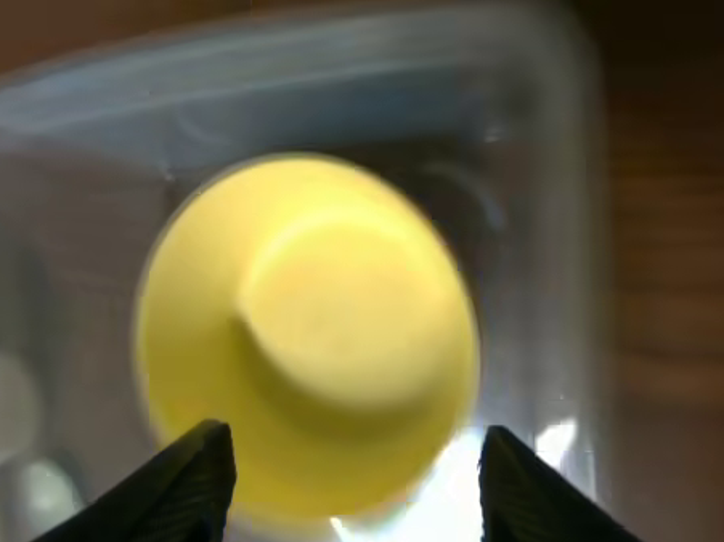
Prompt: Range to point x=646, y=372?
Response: about 201 millimeters

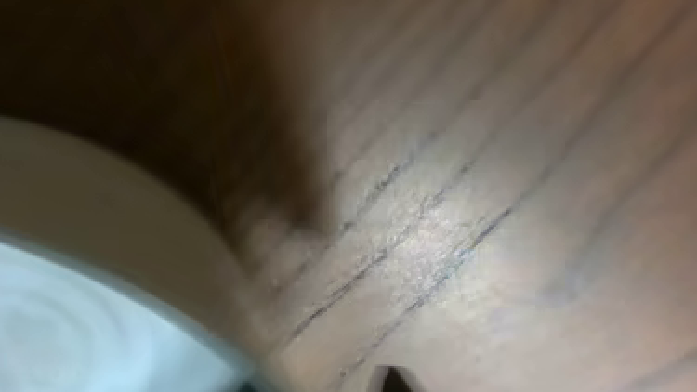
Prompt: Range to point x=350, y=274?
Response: about 117 millimeters

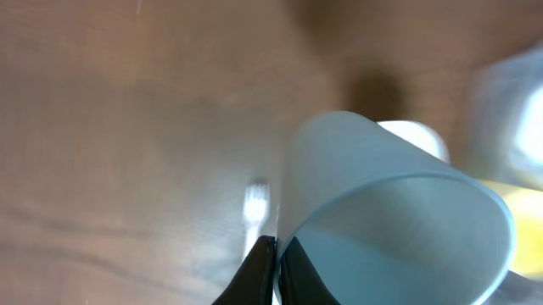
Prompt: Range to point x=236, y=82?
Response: about 333 millimeters

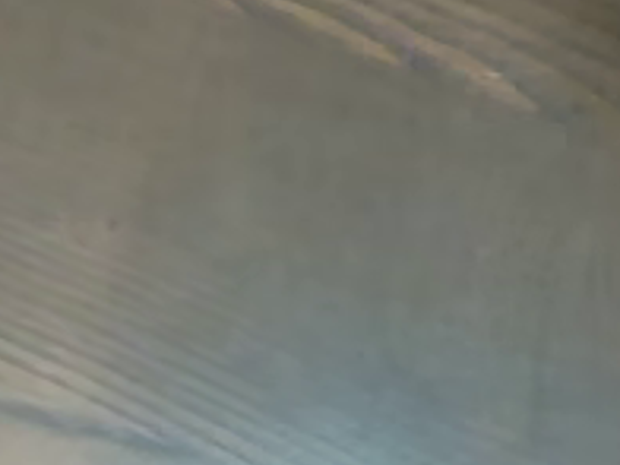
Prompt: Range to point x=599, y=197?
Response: about 418 millimeters

